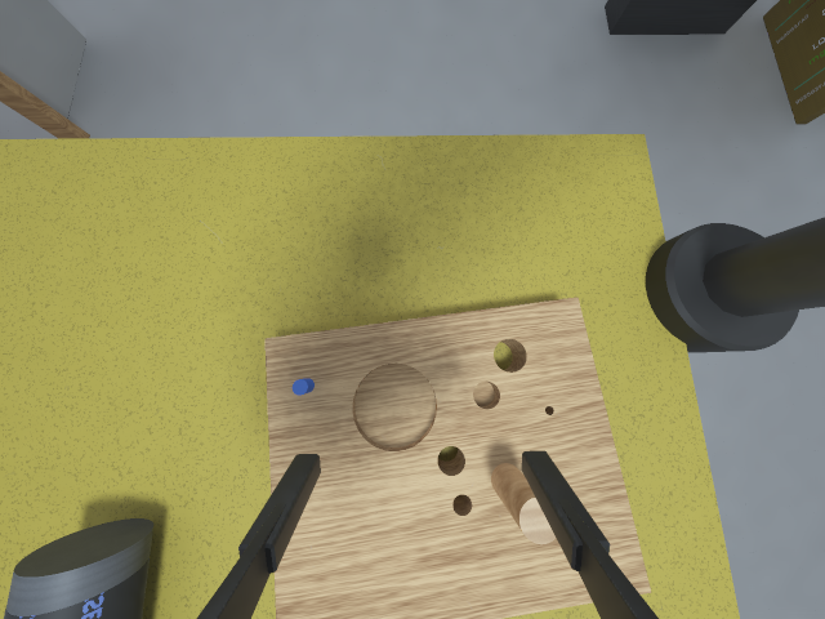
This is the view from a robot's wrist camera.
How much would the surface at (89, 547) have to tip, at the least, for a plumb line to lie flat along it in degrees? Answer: ~0 degrees.
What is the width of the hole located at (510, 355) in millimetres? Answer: ~20 millimetres.
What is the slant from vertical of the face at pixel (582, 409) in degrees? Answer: ~90 degrees.
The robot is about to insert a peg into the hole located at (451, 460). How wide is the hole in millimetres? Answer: ~16 millimetres.
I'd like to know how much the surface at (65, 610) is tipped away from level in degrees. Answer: ~33 degrees.
